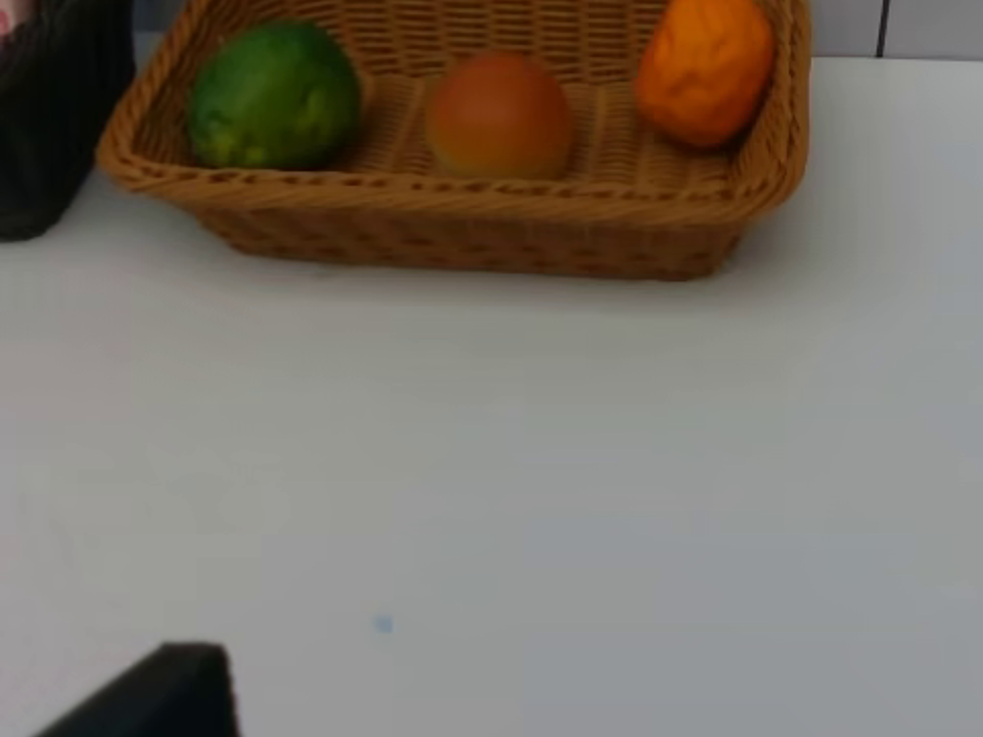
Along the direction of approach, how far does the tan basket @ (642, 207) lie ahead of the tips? 0.384 metres
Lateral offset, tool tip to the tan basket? left 0.007 metres
